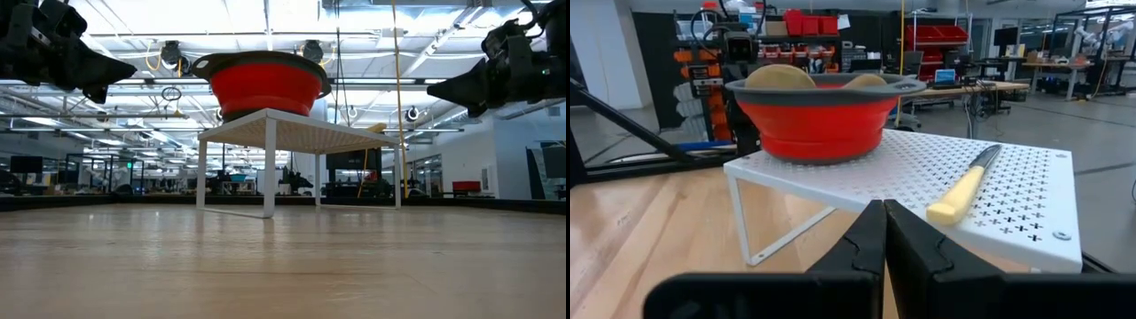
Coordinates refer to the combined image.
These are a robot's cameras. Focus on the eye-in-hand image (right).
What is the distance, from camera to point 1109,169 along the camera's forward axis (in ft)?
9.276

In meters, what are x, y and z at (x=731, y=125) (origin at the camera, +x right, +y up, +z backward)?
(-0.284, 0.079, -0.689)

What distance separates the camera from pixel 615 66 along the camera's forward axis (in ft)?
14.778

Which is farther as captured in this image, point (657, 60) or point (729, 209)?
point (657, 60)

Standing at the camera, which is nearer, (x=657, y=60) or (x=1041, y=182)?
(x=1041, y=182)

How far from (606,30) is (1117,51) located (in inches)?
326.87

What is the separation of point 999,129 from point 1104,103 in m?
2.909

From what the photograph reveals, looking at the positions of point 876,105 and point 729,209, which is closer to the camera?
point 876,105

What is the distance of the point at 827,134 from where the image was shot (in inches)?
10.99

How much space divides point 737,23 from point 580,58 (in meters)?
5.501

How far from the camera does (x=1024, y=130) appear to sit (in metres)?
4.055

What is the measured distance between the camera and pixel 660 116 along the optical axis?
4.341 metres

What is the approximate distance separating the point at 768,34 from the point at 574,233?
210.6cm

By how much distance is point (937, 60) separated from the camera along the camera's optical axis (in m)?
5.417

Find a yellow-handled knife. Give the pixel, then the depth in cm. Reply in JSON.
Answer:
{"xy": [962, 189], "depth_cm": 22.4}

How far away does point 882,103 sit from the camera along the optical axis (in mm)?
275

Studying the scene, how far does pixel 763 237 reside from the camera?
430 millimetres

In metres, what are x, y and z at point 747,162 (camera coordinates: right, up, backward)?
(-0.116, -0.003, -0.327)
